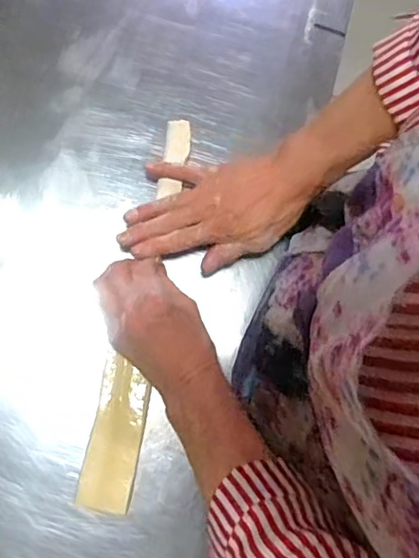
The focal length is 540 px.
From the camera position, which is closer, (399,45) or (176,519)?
(399,45)

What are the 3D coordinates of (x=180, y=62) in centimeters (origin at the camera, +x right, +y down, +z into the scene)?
(-3.1, -23.6, 55.9)

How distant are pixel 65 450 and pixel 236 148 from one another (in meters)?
0.328

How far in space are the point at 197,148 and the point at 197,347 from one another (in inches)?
8.60

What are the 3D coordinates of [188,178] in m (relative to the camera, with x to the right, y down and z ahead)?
(-0.021, -0.100, 0.516)

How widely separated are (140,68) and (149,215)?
0.177 m

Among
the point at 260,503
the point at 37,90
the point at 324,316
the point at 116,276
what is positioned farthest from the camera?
the point at 37,90

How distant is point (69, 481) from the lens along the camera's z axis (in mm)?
488

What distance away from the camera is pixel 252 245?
49.7cm

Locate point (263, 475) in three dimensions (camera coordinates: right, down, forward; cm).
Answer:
(3.2, 11.9, 36.9)

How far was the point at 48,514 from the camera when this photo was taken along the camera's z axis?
1.577ft

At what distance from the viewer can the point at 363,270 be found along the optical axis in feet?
0.779

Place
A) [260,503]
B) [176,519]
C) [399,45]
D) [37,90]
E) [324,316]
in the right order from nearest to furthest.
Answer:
[324,316], [260,503], [399,45], [176,519], [37,90]

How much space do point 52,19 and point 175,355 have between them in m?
0.395

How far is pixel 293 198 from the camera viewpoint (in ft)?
1.565

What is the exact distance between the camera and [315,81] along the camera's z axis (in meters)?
0.571

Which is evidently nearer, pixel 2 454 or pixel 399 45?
pixel 399 45

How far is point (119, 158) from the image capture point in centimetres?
53.8

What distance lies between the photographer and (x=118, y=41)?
1.818 ft

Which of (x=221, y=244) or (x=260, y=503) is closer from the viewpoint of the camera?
(x=260, y=503)

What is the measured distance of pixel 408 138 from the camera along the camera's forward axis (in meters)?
0.253

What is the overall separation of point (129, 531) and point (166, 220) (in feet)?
0.862

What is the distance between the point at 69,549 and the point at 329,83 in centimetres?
50.6
